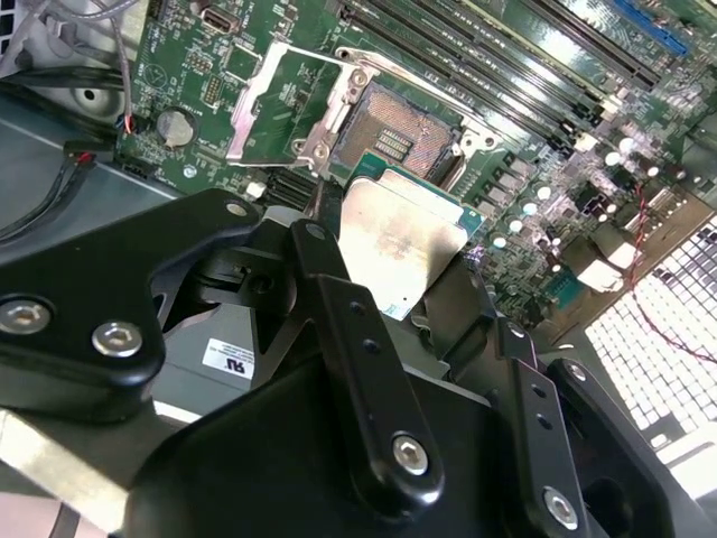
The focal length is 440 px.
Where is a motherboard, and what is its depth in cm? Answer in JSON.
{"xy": [543, 117], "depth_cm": 24.2}
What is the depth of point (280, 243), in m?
0.110
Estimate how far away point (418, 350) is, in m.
0.291
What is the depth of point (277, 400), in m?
0.068
